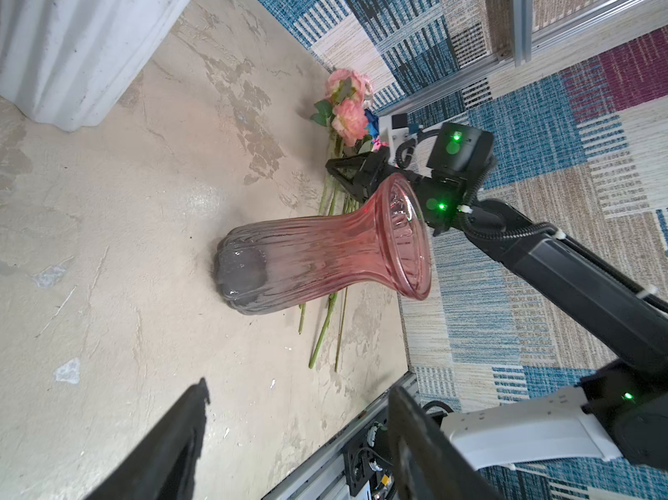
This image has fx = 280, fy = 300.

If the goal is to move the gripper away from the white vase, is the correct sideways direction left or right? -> right
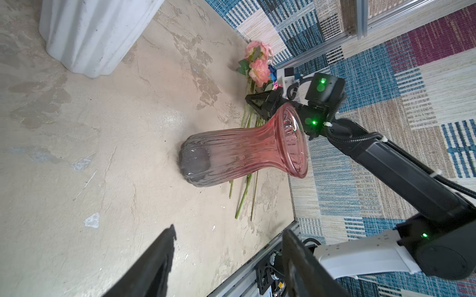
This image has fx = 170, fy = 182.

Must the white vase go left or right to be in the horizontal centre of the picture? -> right
